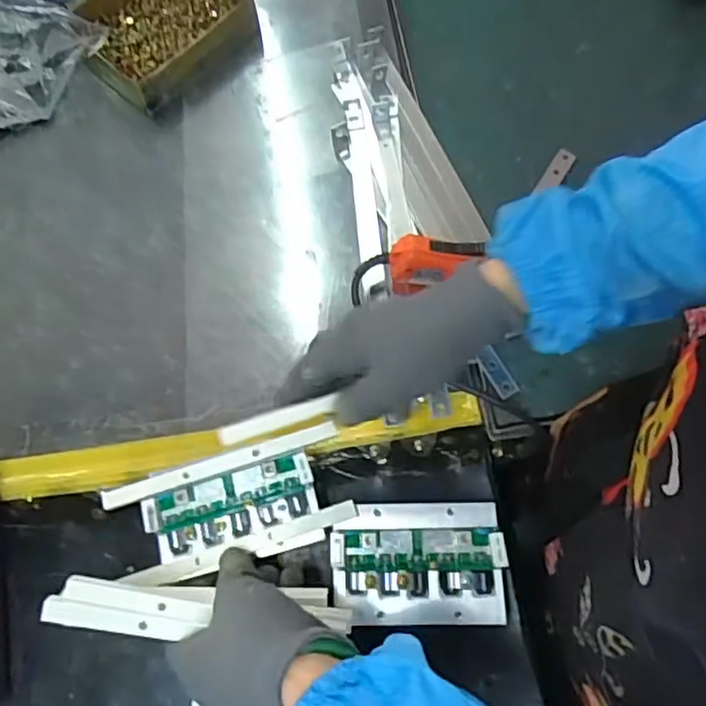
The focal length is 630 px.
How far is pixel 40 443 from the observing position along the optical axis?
1.817ft

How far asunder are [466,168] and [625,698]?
46.1 centimetres

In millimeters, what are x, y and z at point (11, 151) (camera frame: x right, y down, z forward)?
(-381, -225, 679)

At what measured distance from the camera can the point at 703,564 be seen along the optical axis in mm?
237

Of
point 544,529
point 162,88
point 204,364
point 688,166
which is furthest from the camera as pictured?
point 162,88

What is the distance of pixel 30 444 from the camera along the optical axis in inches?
21.80

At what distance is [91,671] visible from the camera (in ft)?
1.648

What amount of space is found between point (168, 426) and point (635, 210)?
1.324 ft

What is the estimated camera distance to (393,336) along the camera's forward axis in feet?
1.284

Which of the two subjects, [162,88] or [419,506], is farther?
[162,88]

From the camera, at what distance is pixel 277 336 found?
0.582 metres

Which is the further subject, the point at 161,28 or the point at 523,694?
the point at 161,28

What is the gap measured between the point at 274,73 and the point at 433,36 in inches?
7.41

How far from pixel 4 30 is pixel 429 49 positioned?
0.433 m

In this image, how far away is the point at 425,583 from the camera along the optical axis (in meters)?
0.469

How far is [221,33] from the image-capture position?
647 millimetres

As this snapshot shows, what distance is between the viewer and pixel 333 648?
1.165 ft

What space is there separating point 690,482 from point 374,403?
0.184 metres

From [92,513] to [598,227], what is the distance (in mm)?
442

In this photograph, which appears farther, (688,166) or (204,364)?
(204,364)

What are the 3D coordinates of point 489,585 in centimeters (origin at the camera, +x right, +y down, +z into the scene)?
(9.6, 16.3, 46.8)

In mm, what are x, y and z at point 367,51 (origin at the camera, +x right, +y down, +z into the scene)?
(15, -328, 661)

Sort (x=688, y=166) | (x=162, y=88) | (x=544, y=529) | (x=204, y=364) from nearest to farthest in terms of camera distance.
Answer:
(x=688, y=166)
(x=544, y=529)
(x=204, y=364)
(x=162, y=88)
